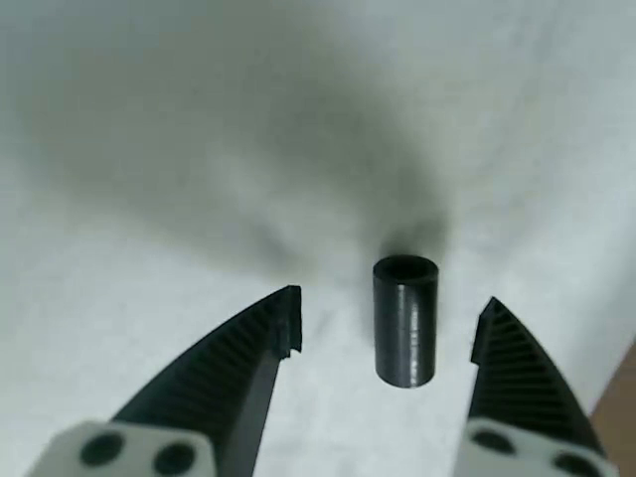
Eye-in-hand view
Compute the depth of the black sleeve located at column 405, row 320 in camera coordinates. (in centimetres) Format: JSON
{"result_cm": 13.1}
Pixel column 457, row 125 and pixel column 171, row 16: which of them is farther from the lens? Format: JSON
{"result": "pixel column 457, row 125"}
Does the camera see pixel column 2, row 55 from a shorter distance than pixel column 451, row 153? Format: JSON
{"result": true}
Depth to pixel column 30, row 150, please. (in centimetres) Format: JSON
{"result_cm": 11.8}
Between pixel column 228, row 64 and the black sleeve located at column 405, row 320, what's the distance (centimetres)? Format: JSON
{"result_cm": 8.6}
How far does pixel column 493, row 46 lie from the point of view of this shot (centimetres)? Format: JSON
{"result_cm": 12.5}
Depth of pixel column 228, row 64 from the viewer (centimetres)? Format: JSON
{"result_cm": 11.7}
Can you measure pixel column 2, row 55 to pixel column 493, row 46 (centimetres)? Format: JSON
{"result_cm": 12.7}
